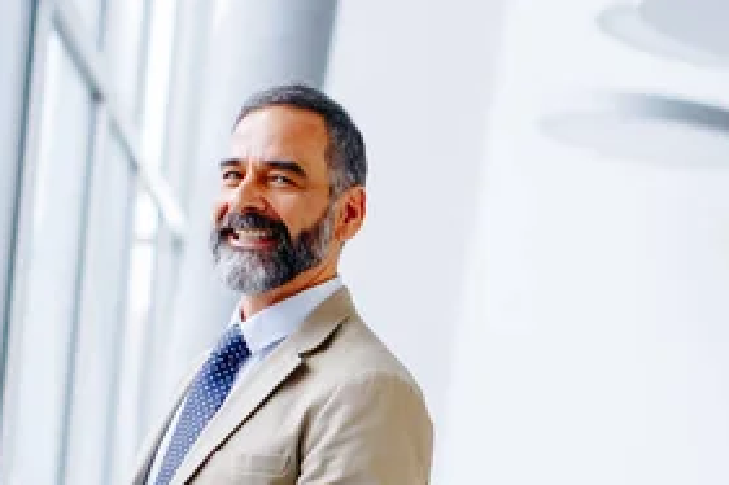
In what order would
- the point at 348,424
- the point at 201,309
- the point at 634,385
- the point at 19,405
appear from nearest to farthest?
the point at 348,424
the point at 19,405
the point at 201,309
the point at 634,385

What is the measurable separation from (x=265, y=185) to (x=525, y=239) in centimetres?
680

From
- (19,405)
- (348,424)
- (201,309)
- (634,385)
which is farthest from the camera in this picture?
(634,385)

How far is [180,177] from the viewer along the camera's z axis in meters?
8.25

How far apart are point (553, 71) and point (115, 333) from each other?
10.5 ft

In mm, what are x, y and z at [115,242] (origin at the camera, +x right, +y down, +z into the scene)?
(-876, 2, 6458)

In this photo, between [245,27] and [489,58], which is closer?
[245,27]

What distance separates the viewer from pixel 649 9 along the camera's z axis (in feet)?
16.9

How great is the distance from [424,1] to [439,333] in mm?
1786

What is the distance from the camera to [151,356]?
8.15 metres

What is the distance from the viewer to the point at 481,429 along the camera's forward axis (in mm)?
8930

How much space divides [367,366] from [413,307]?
286 inches

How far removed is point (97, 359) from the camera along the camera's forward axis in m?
6.48

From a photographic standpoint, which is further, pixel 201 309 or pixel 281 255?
pixel 201 309

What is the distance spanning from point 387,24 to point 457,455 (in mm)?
2340

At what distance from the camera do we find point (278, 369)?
6.95 ft

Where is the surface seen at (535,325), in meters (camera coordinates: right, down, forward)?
(0.85, 0.41, 8.90)

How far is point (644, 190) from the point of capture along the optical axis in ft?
29.1

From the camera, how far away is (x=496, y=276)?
8958 mm

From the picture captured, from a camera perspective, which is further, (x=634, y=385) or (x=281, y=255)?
(x=634, y=385)

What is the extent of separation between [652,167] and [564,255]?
2.04 ft

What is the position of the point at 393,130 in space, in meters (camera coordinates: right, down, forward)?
(0.15, -0.59, 9.53)

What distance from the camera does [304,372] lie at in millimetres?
2116
